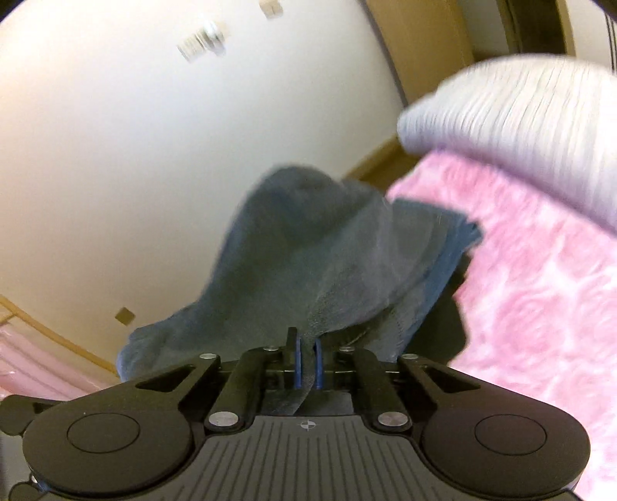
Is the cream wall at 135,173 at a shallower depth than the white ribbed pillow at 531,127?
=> No.
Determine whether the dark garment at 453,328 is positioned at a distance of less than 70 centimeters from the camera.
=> Yes.
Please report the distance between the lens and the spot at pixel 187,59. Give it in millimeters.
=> Approx. 845 millimeters.
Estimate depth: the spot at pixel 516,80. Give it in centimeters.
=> Approx. 39.9 centimeters.
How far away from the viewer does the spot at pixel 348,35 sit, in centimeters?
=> Approx. 110.2 centimeters.
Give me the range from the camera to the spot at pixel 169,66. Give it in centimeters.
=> Approx. 82.4 centimeters.
